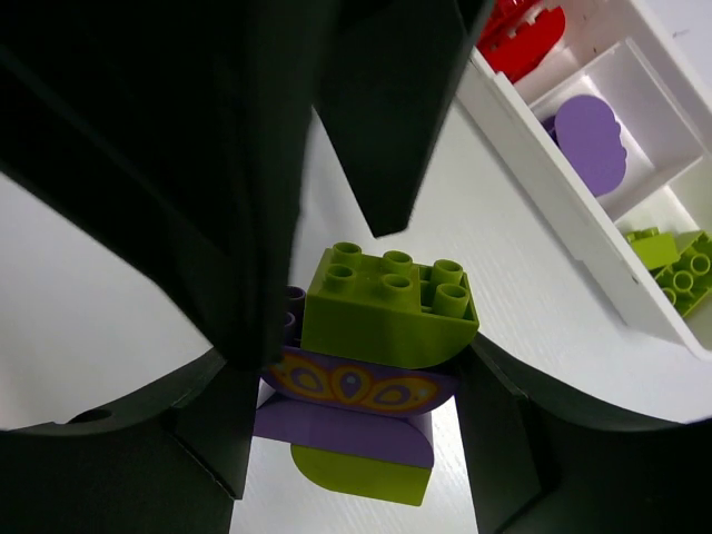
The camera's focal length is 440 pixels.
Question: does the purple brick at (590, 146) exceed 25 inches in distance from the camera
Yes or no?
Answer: no

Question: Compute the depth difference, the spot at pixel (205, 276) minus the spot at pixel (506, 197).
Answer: -8.6 inches

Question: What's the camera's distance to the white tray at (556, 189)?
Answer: 10.2 inches

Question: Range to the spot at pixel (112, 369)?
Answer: 10.9 inches

